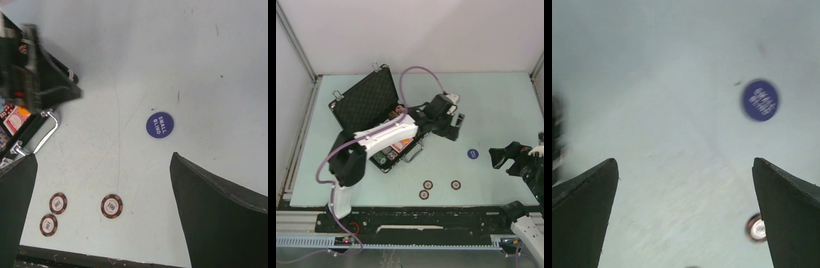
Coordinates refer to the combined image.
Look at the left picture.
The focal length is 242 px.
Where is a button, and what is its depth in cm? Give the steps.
Pixel: (159, 124)
Opposite edges: (146, 125), (173, 125)
Span in pixels = 173 − 146 = 27 px
Physical span ≈ 4.8 cm
Depth = focal length × physical span ÷ span in pixels = 242 × 4.8 ÷ 27 = 43.0 cm
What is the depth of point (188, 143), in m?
0.39
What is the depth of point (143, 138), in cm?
42.4
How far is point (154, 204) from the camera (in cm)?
38.1
